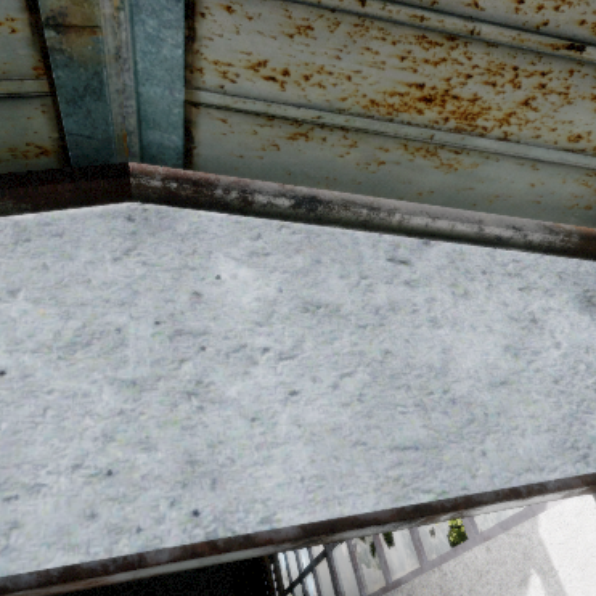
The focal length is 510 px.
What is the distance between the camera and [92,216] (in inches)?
57.8

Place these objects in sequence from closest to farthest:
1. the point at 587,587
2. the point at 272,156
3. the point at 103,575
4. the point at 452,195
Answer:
the point at 103,575
the point at 272,156
the point at 452,195
the point at 587,587

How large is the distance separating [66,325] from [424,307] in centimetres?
95

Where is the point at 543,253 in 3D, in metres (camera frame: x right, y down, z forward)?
(0.77, -0.13, 1.65)

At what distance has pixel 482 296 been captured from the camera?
5.13ft

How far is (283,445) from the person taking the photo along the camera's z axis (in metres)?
1.12

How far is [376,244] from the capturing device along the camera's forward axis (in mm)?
1619

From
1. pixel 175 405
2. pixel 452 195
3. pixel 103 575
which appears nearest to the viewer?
pixel 103 575

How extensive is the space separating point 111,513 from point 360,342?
2.39ft

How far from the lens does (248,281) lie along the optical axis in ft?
4.66

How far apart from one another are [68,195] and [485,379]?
118 cm

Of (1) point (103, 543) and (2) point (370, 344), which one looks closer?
(1) point (103, 543)

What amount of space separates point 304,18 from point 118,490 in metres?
1.07

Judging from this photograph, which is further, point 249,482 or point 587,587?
point 587,587

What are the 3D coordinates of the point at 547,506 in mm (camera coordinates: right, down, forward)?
(2066, 1739, 4008)

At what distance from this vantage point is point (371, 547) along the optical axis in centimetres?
2361

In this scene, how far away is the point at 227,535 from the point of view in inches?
38.2

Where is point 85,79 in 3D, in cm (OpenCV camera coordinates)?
(-48, -48, 126)

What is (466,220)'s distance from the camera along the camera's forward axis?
156cm

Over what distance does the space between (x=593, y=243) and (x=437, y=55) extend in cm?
79

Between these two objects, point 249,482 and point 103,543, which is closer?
point 103,543

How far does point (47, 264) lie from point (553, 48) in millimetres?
1307

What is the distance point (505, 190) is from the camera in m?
1.57
